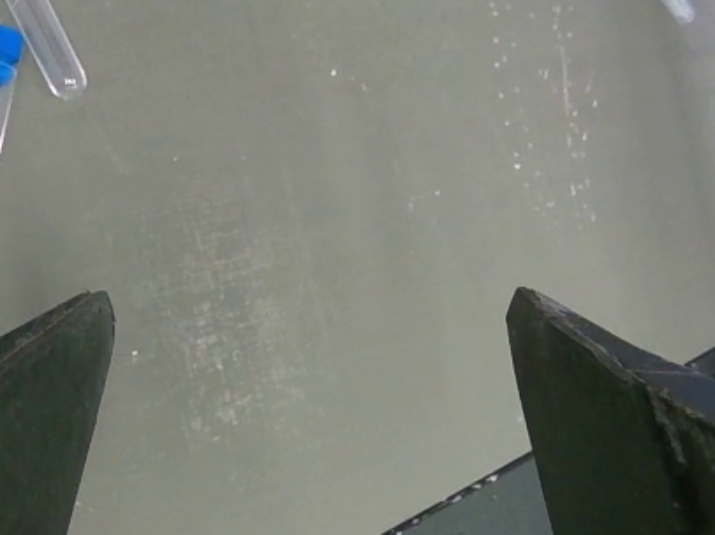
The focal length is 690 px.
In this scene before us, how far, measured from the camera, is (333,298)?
11.16 inches

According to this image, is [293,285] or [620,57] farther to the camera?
[620,57]

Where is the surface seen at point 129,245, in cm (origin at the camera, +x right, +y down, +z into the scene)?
(-8.1, -0.8, 23.7)

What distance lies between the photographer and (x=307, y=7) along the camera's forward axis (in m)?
0.28

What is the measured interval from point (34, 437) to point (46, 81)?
157mm

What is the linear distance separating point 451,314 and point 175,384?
0.433ft

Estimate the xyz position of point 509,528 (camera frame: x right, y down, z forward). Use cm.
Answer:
(6.9, 11.9, 32.7)

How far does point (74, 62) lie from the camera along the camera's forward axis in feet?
0.75

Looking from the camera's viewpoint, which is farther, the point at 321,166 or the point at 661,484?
the point at 321,166

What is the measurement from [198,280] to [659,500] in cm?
19.0

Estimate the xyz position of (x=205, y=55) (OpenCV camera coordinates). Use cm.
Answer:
(-5.9, -8.2, 25.6)

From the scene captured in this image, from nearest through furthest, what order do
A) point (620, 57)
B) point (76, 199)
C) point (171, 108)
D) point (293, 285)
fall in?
point (76, 199) → point (171, 108) → point (293, 285) → point (620, 57)

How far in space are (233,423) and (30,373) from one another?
157mm

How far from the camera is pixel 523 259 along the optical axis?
346mm

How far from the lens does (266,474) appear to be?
10.35 inches

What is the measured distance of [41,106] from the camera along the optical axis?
8.73 inches

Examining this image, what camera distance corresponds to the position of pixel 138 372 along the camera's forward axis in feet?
0.78

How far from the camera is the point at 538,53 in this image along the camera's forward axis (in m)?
0.36

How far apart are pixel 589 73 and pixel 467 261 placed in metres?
0.14

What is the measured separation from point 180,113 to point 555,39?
22.0cm

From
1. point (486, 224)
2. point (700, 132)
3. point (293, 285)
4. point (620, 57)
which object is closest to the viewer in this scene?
point (293, 285)

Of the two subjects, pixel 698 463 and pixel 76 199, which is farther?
pixel 76 199

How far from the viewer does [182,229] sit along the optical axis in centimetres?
24.8
